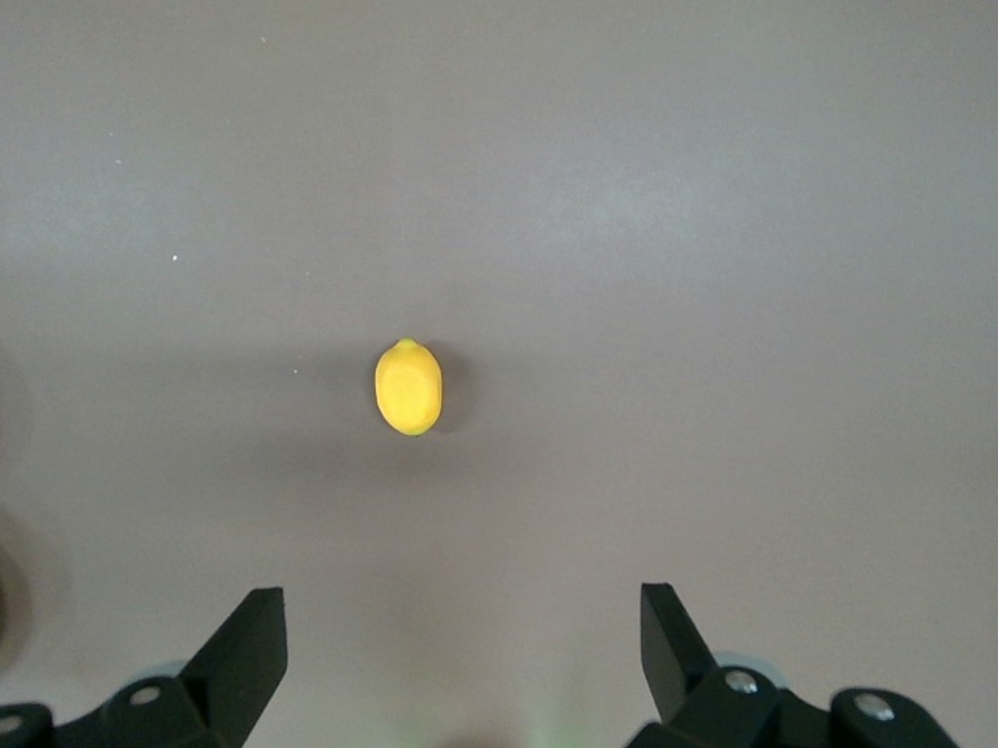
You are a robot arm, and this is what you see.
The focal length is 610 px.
How long is the lemon located at column 407, row 374 physically? Report lengths in inches.
4 inches.

In this image, is the lemon located at column 407, row 374 narrower than 5 inches?
Yep.

